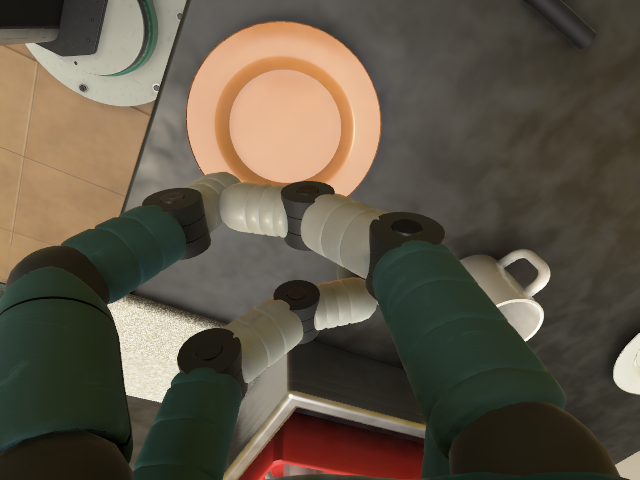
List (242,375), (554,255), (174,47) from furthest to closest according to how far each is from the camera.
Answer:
(554,255) > (174,47) > (242,375)

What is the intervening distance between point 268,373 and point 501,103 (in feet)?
1.411

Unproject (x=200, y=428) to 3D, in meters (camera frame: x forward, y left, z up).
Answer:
(0.080, 0.027, -0.043)

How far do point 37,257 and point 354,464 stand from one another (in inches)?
22.84

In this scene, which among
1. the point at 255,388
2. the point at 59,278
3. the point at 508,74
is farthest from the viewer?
the point at 255,388

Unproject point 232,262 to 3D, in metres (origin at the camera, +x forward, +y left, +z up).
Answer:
(0.417, 0.105, -0.027)

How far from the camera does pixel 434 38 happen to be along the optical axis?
1.021ft

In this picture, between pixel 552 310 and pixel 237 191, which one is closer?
pixel 237 191

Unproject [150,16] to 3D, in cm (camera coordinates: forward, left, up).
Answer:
(93.8, 45.5, 60.0)

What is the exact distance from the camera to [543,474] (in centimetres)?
3.6

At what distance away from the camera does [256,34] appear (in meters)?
0.283

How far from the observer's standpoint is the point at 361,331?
49.9 cm

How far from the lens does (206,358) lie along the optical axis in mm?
96

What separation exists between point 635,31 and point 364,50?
0.254 metres

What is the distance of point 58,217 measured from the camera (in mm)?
1318

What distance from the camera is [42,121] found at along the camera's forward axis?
113.9cm

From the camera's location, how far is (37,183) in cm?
124.3

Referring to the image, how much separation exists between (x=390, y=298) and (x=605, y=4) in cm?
40.4

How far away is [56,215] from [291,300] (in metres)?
1.551

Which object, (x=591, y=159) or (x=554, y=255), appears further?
(x=554, y=255)

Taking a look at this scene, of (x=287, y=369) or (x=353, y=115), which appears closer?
(x=353, y=115)

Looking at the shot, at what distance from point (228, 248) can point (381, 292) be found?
35.4cm

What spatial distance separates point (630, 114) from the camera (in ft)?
1.197
